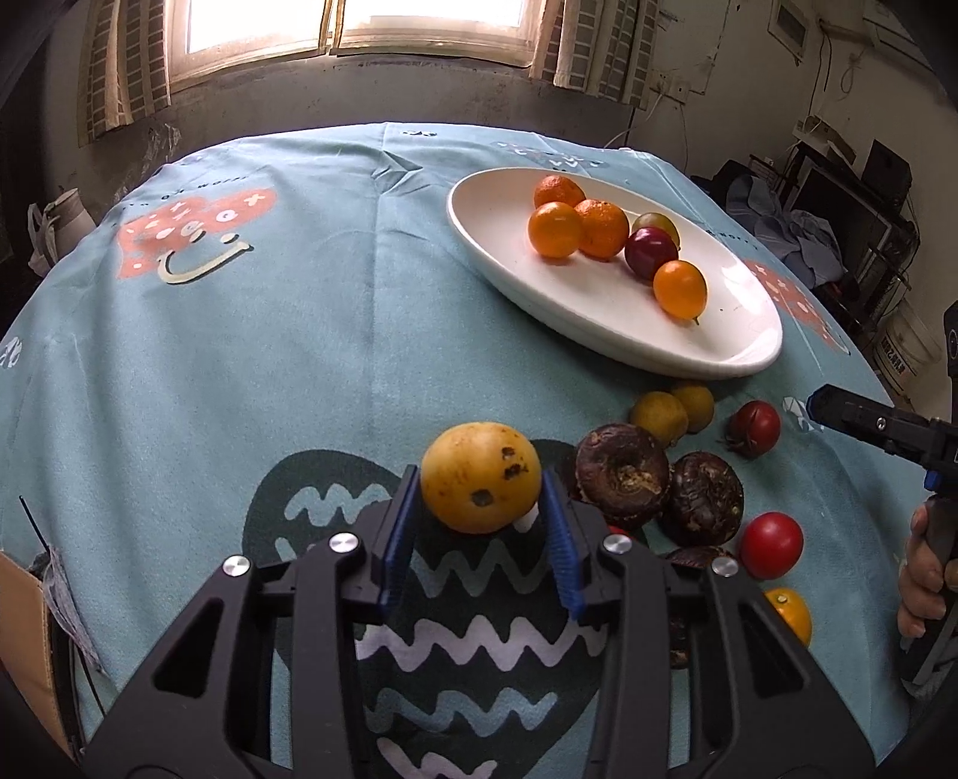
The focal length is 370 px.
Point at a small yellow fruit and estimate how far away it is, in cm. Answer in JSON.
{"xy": [480, 477], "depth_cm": 10.3}
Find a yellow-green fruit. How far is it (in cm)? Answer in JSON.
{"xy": [657, 412], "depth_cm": 14.5}
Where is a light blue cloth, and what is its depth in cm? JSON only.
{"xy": [347, 309], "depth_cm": 17.8}
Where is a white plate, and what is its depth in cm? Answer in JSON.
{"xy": [590, 301], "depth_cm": 21.1}
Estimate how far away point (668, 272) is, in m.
0.208
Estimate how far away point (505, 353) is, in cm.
17.5
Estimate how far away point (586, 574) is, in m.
0.073
